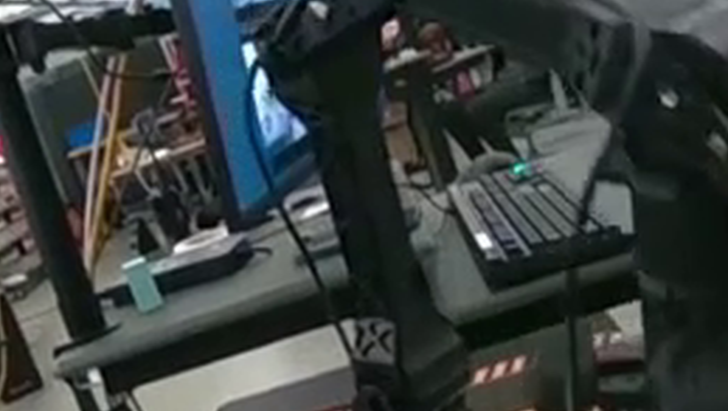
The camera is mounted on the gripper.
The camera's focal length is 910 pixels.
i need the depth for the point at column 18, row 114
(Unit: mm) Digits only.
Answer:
990
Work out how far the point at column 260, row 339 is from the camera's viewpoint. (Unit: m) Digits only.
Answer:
0.994
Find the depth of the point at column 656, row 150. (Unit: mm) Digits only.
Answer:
465
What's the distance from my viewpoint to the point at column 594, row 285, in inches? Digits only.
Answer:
37.9
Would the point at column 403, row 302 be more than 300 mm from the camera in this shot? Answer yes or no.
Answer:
yes
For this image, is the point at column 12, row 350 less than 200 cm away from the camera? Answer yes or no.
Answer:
no
